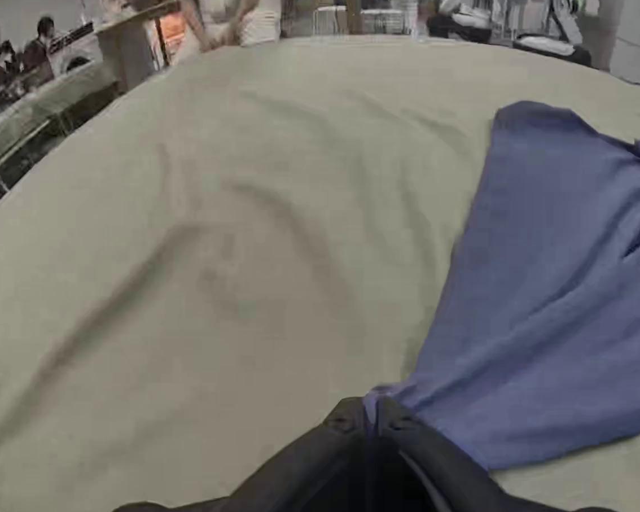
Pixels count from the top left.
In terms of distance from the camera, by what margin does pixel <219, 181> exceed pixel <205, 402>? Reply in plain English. Depth-wise, pixel <219, 181> exceeds pixel <205, 402> by 0.141m.
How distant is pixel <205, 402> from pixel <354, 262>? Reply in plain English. From pixel <354, 262> to pixel <205, 402> it is 0.120m.
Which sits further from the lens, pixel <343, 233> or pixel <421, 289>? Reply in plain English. Measured from the camera, the farther of pixel <421, 289> and pixel <343, 233> is pixel <343, 233>.
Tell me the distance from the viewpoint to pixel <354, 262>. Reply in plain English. The distance between the lens and pixel <354, 262> is 0.201m.
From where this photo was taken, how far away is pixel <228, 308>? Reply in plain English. Pixel <228, 308> lies at roughly 0.189m from the camera.
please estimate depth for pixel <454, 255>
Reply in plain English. The camera sees pixel <454, 255> at a depth of 0.192m.
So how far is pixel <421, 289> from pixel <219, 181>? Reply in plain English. In the real scene, pixel <421, 289> and pixel <219, 181> are separated by 0.209m, point to point.
